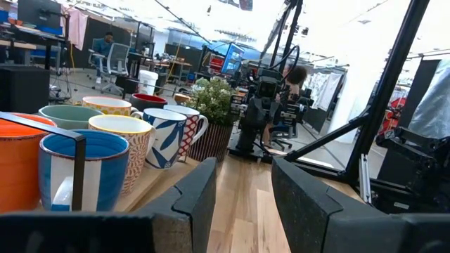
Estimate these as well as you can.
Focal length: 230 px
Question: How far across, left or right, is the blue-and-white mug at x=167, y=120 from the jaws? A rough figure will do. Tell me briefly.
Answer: 12 centimeters to the left, more or less.

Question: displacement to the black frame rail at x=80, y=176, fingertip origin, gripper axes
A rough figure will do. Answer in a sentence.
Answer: That's 14 centimeters to the left, 5 centimeters down and 7 centimeters forward.

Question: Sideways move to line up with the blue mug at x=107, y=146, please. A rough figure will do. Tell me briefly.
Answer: Around 17 centimeters to the left.

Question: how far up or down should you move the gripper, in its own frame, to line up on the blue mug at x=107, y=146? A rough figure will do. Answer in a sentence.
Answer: For the arm to point straight at the blue mug at x=107, y=146, its up/down shift in gripper coordinates is 7 centimeters down.

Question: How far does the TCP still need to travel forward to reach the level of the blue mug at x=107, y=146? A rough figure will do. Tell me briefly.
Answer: The blue mug at x=107, y=146: 17 centimeters.

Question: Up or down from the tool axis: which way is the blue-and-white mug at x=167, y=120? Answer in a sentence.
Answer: In the tool frame, pointing straight at the blue-and-white mug at x=167, y=120 requires the gripper to move down.

